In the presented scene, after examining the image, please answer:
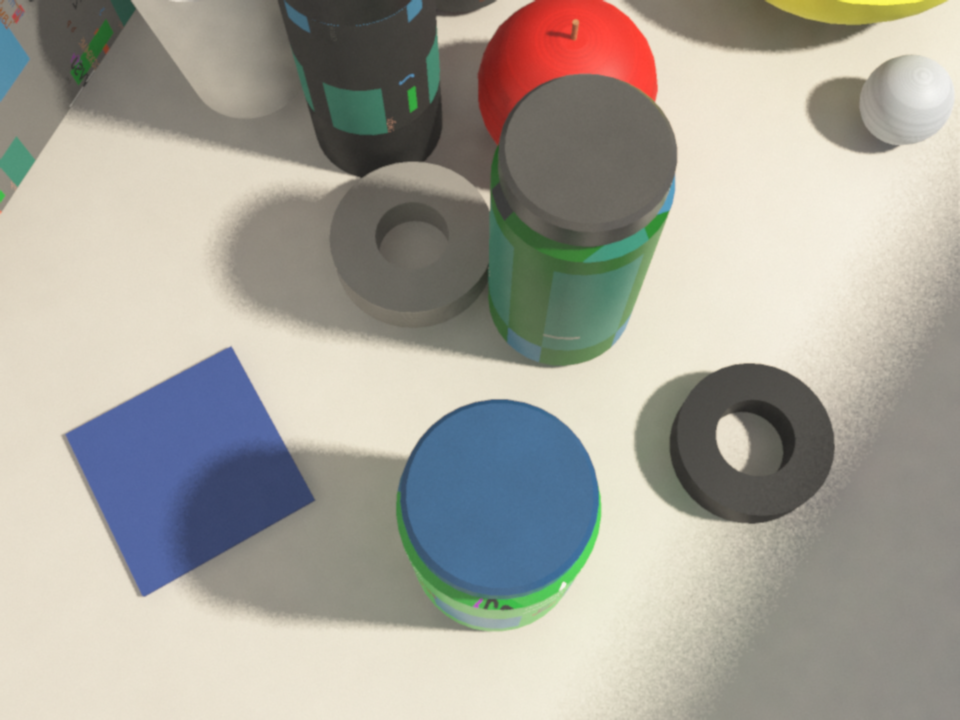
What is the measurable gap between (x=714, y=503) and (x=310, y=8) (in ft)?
0.80

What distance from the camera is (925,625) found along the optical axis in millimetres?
428

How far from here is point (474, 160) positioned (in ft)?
1.62

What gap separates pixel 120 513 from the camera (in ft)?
1.44

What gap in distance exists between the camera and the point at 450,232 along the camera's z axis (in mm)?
462

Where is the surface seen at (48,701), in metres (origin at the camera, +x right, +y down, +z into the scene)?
(-0.169, 0.134, 0.419)

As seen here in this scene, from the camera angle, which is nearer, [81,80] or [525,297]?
[525,297]

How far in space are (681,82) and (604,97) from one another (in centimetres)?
17.4

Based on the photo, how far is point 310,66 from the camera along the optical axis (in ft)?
1.37

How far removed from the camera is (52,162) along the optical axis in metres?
0.49

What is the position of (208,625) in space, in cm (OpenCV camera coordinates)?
(-10.9, 10.6, 42.8)

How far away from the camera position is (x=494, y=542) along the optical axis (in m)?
0.33

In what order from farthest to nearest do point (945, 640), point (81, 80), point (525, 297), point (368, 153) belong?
point (81, 80)
point (368, 153)
point (945, 640)
point (525, 297)

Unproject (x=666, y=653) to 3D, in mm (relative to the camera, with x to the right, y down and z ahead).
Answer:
(74, 117, 425)

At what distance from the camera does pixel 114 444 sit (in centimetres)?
44.9

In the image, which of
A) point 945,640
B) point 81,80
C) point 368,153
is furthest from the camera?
point 81,80

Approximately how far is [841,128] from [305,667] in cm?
34.0

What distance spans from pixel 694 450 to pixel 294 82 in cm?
24.7

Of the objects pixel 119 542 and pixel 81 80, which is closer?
pixel 119 542

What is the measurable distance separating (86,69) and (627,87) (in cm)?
28.2

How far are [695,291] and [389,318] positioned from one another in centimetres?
13.6

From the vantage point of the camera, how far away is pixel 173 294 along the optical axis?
0.47 metres
